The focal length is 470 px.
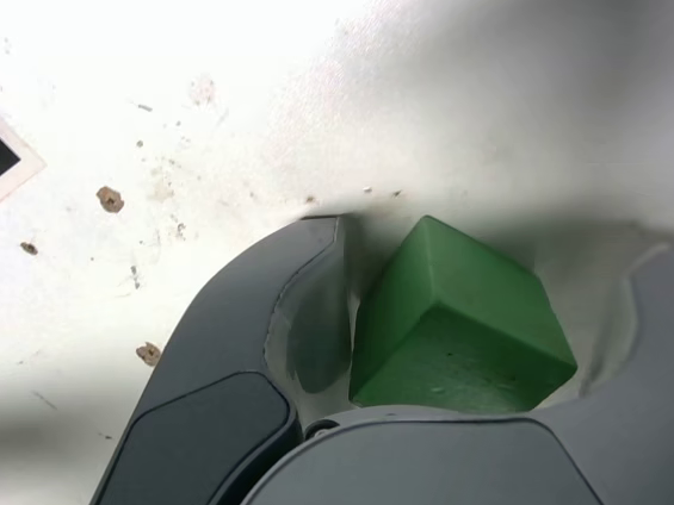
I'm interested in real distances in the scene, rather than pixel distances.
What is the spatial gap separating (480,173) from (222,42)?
7.3 centimetres

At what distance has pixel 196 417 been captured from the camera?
0.069 metres

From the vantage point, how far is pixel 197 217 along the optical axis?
14.0 cm

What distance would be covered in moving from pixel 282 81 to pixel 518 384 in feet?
0.305

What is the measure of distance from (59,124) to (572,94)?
13.4 centimetres

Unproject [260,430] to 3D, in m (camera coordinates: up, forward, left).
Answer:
(-0.026, 0.066, 0.011)

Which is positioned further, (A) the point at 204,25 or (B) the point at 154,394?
(A) the point at 204,25

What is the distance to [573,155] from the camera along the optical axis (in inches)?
4.69

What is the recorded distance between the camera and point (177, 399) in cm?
7.2

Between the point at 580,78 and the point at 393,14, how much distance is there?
4.6 cm

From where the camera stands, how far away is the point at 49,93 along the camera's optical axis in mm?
124

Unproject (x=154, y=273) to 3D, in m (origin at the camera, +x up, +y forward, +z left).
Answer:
(-0.007, 0.153, 0.060)

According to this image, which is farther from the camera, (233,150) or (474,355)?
(233,150)

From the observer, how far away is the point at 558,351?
0.347 feet

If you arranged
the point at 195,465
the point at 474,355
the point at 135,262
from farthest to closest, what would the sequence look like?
1. the point at 135,262
2. the point at 474,355
3. the point at 195,465

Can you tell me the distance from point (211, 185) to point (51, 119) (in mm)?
46

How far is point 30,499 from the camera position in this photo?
0.805ft

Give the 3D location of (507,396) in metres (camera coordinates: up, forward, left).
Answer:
(-0.035, 0.110, -0.041)

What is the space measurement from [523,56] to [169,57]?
0.085 m

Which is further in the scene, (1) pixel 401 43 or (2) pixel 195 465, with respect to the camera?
(1) pixel 401 43

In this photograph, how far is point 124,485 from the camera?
0.201 feet

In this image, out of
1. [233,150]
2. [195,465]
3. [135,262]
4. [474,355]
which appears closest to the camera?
[195,465]

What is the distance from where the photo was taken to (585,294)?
14.2 centimetres
